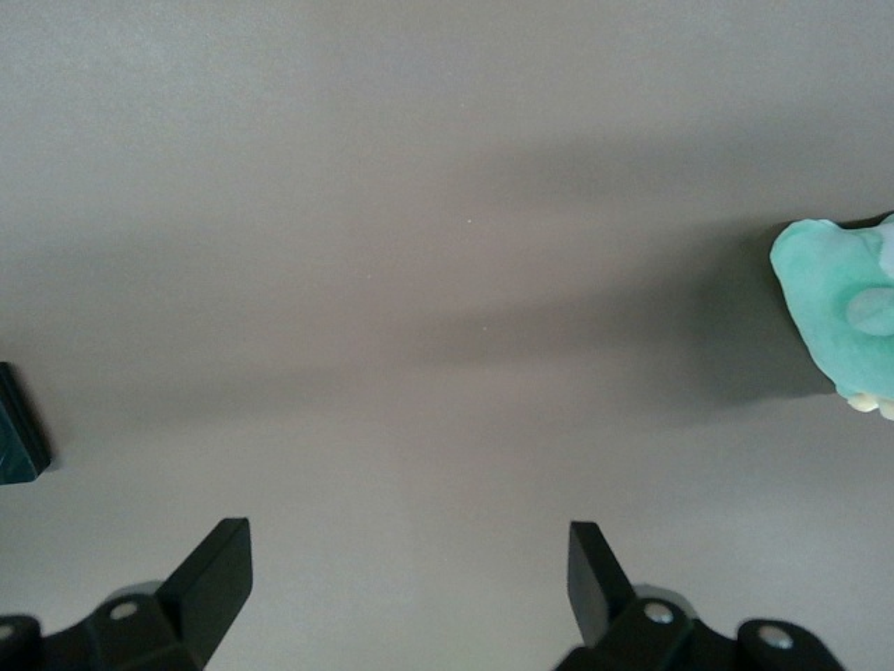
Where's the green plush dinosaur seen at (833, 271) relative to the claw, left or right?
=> right
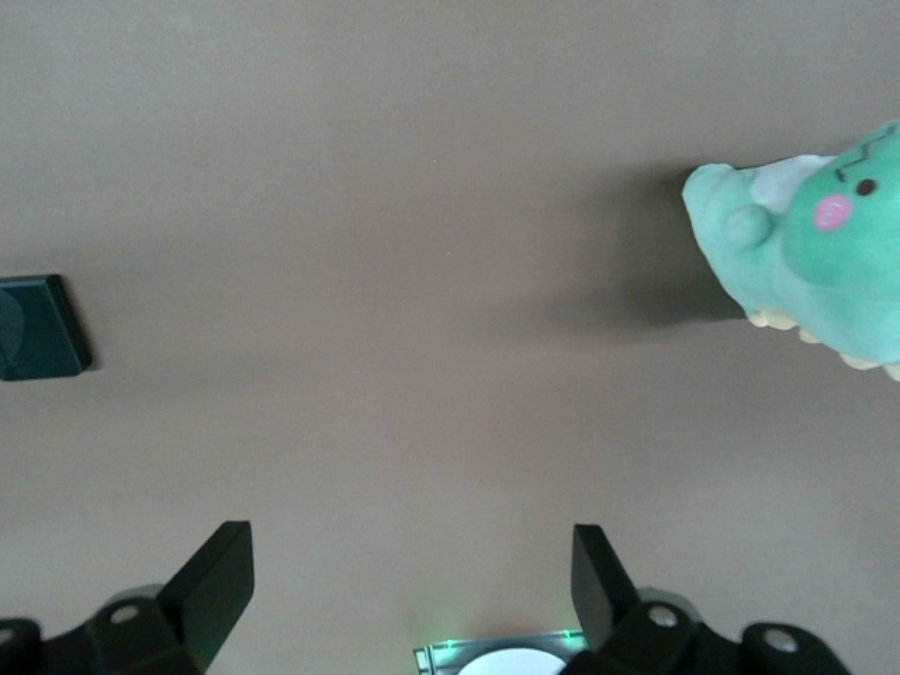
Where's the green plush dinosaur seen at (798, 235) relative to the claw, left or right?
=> right
